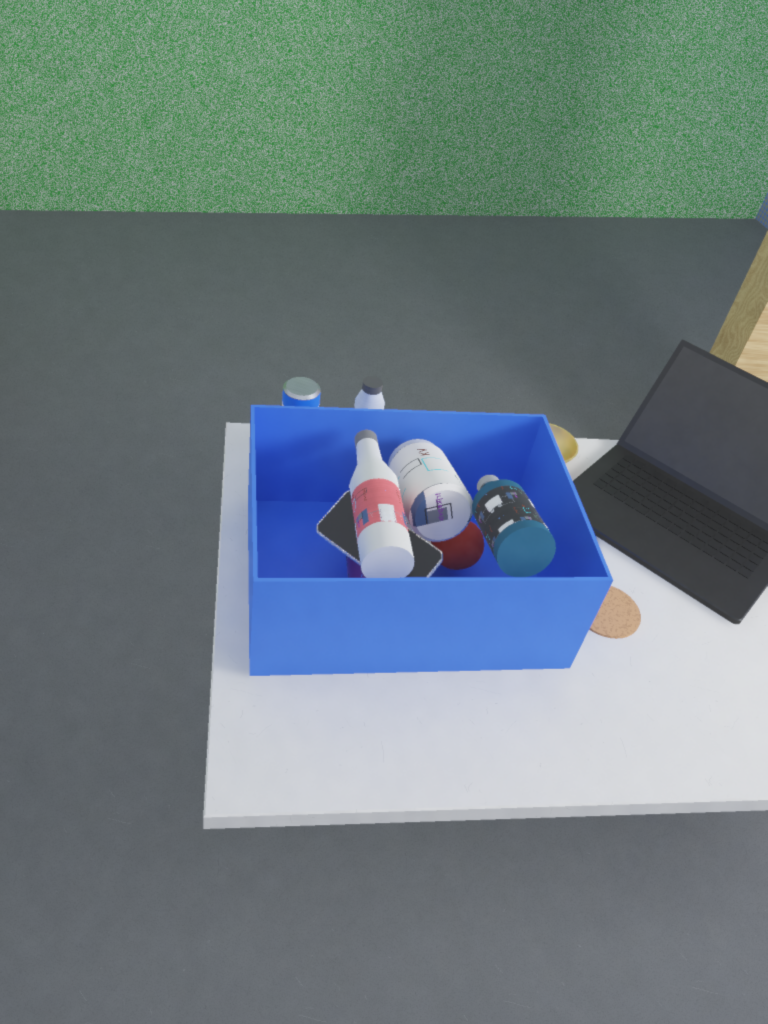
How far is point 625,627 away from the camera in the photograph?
111.3 cm

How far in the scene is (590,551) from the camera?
3.247 feet

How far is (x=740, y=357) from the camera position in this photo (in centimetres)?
207.6

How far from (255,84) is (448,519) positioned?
106.03 inches

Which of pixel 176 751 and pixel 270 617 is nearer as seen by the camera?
pixel 270 617

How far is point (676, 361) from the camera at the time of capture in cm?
135.0

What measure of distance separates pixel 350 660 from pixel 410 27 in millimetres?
2918

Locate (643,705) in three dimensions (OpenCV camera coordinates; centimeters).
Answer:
(32.0, 23.9, 103.1)

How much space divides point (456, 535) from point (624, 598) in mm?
274

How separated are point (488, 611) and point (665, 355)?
242.9cm

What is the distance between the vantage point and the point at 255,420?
1091mm

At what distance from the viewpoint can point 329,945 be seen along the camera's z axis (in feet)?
4.847

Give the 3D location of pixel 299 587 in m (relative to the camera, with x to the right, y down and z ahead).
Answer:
(-0.089, 0.080, 0.883)

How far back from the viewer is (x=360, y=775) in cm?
91.3

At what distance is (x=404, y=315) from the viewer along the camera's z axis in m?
3.044

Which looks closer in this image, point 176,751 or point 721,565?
point 721,565

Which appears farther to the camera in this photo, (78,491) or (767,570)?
(78,491)
